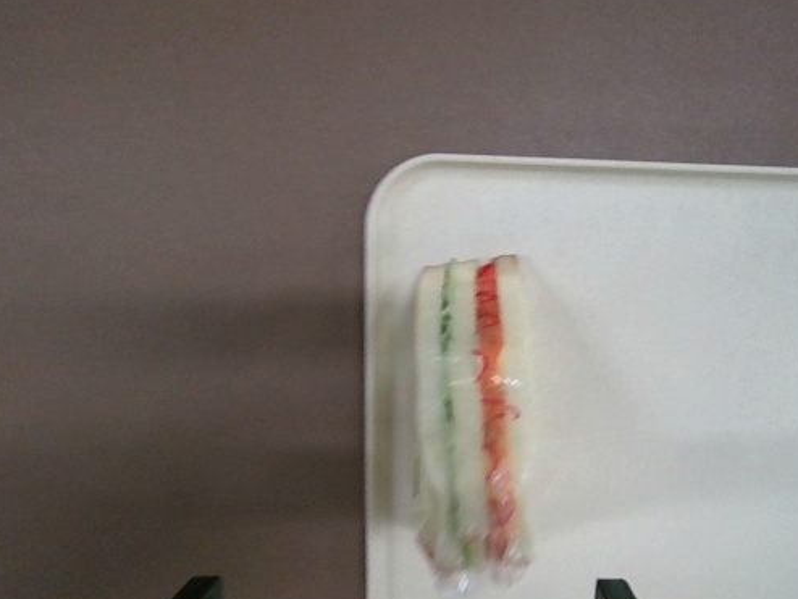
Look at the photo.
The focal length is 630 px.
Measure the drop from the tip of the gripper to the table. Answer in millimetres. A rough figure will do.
171mm
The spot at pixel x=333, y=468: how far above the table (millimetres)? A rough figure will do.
0mm
